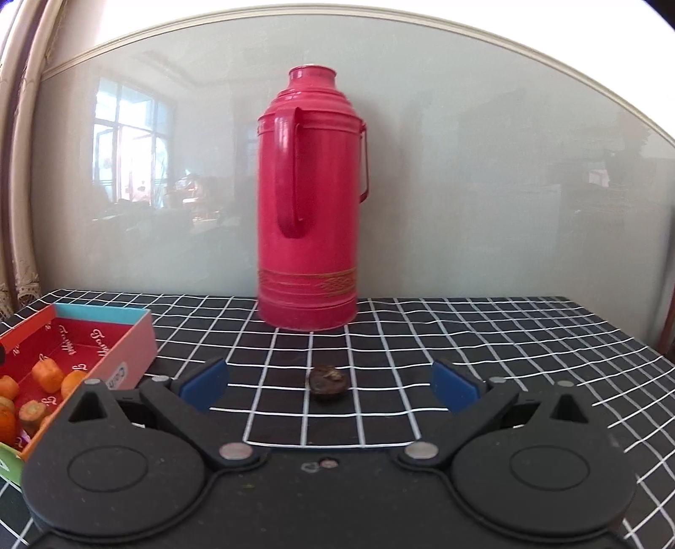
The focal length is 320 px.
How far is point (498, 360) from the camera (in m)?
0.334
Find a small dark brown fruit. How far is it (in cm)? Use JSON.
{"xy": [328, 382], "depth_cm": 26.8}
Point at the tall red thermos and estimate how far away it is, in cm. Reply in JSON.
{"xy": [310, 199], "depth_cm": 35.9}
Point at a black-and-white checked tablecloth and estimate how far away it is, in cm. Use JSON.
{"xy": [485, 338], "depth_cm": 39.0}
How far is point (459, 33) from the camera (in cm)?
41.6
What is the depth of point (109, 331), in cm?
30.7
